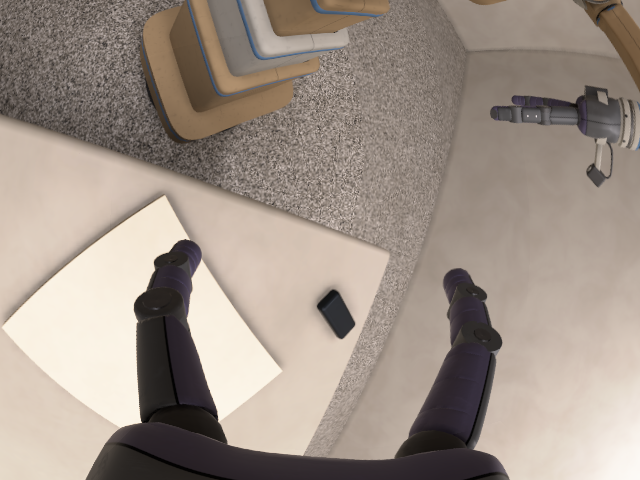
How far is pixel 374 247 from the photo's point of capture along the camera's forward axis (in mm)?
550

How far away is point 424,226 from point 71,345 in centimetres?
245.1

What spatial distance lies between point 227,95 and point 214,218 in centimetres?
42.1

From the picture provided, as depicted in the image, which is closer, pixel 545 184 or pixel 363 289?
pixel 363 289

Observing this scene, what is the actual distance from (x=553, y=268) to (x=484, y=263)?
1.971 feet

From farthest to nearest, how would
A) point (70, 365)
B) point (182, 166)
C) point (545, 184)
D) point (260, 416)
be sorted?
point (545, 184) → point (182, 166) → point (260, 416) → point (70, 365)

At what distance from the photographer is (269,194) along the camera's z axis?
1230 mm

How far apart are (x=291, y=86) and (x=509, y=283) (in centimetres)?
201.8

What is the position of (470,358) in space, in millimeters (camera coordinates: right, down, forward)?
(47, 37, 69)

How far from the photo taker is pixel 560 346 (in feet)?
4.225

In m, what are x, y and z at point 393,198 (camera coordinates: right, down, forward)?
(0.534, -0.301, 1.876)

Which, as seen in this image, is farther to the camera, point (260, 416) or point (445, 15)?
point (445, 15)

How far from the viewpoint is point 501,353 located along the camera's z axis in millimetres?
1618

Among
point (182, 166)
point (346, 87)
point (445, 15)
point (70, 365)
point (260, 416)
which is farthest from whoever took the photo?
point (445, 15)

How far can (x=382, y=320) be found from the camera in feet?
7.307

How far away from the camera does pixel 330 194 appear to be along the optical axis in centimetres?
147.6

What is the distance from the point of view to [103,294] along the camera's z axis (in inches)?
9.05

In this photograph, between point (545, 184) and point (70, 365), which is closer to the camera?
point (70, 365)

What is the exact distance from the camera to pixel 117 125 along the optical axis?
71.9 centimetres

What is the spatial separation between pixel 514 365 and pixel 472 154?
1875 millimetres

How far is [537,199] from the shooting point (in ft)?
5.413

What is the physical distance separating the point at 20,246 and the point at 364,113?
5.421 ft

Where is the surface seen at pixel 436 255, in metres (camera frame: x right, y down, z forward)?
(1.042, 0.139, 2.236)
